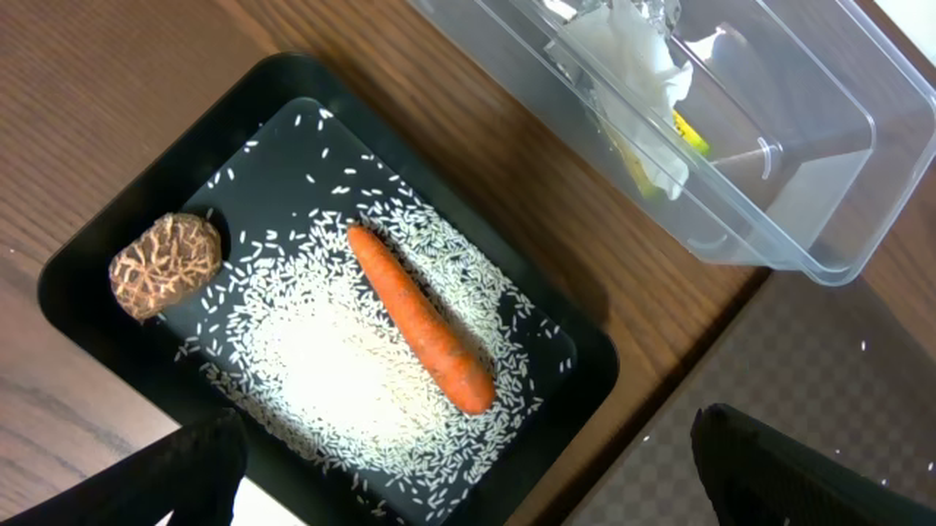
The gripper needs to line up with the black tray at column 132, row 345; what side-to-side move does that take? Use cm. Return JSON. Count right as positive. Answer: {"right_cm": -19.0}
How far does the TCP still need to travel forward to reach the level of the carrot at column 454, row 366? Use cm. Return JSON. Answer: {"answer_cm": 15.2}
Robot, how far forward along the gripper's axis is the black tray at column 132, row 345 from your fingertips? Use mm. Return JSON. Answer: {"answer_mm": 147}
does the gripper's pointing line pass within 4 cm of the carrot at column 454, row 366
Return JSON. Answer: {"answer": false}
